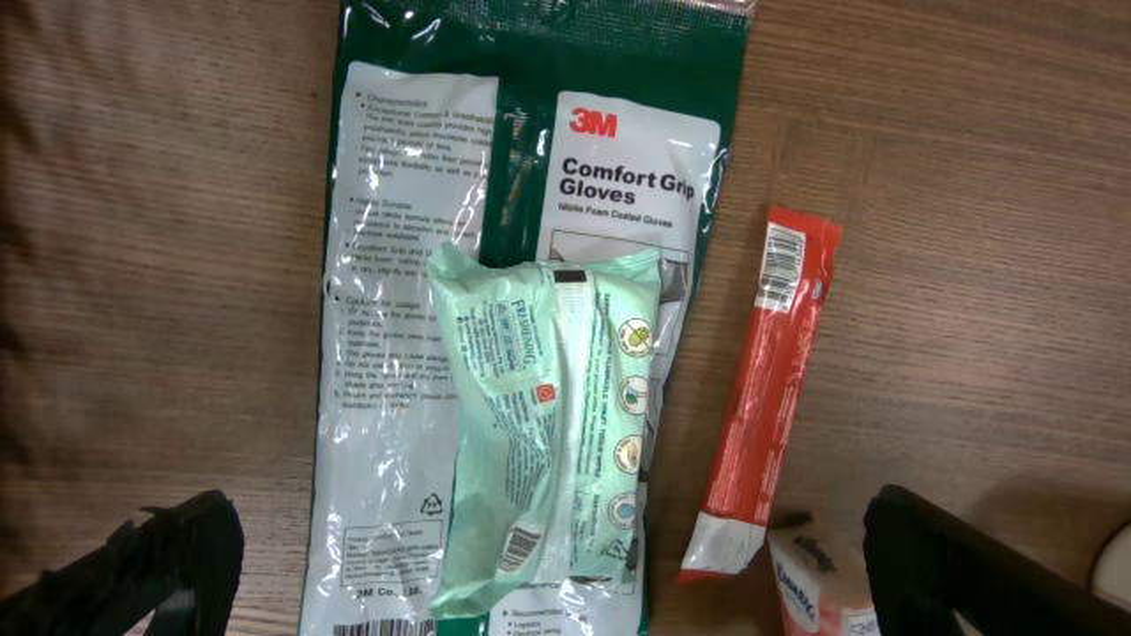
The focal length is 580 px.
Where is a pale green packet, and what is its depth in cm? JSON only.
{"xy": [548, 324], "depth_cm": 18.0}
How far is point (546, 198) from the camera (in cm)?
19.8
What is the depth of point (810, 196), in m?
0.226
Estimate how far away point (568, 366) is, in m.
0.182
